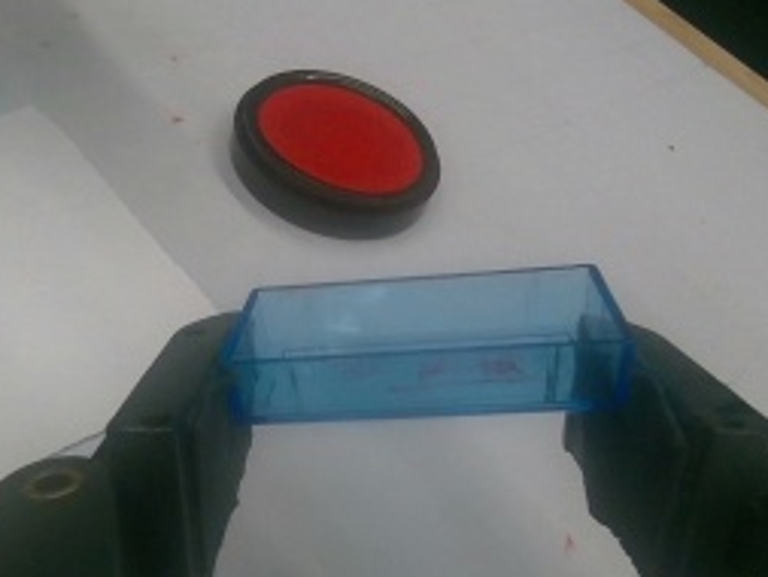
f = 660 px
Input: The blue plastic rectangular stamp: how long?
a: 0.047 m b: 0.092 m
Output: a: 0.047 m
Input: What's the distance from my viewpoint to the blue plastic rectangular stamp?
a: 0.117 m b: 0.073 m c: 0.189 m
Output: b: 0.073 m
